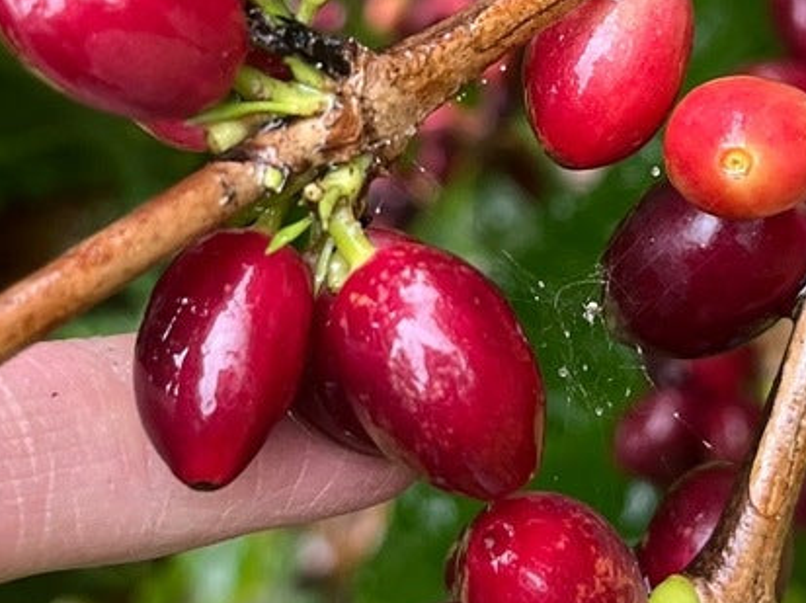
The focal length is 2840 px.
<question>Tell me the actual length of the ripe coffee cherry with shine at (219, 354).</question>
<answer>about 14 millimeters</answer>
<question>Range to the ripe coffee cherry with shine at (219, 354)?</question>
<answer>about 151 millimeters</answer>
